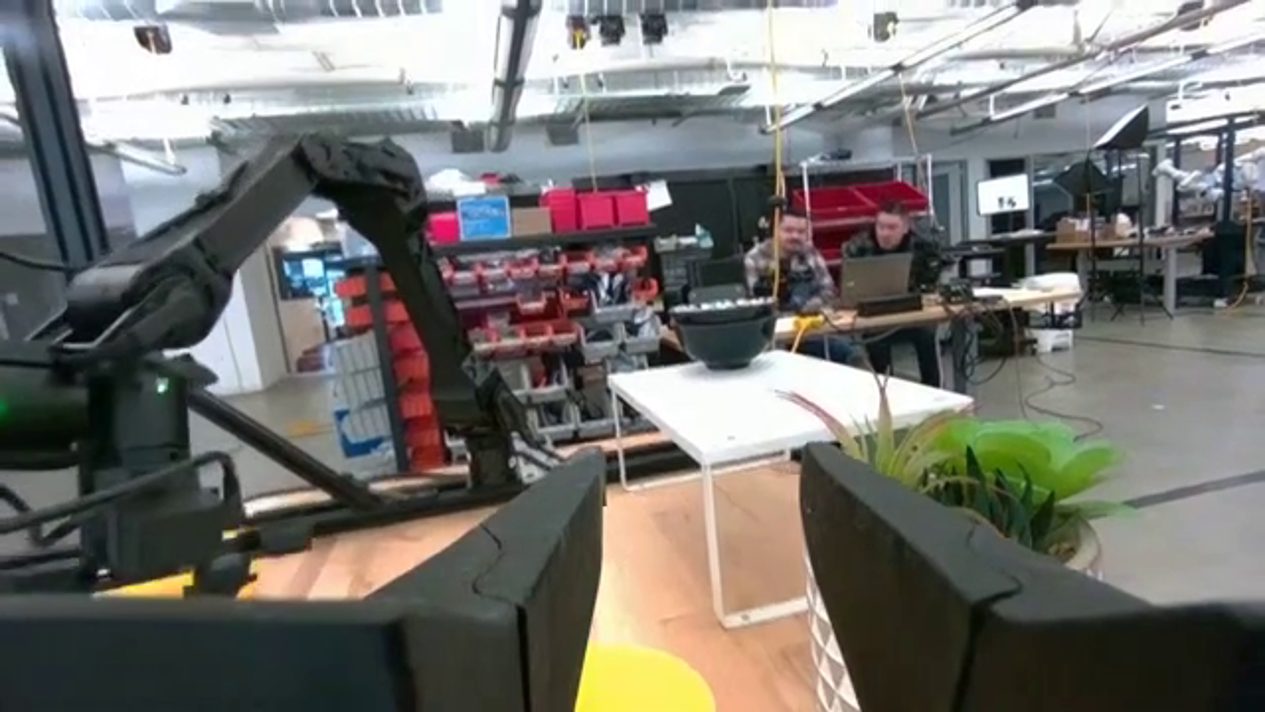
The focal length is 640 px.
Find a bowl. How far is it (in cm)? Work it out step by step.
Pixel: (722, 329)
Edge pixels: (678, 339), (773, 333)
Size in pixels = √((773 − 678)² + (339 − 333)²) = 95 px
Physical size ≈ 10.1 cm
Depth = focal length × physical size ÷ size in pixels = 640 × 10.1 ÷ 95 = 68.0 cm
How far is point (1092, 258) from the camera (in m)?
4.894
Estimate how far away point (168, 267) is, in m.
0.402
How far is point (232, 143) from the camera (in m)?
4.399
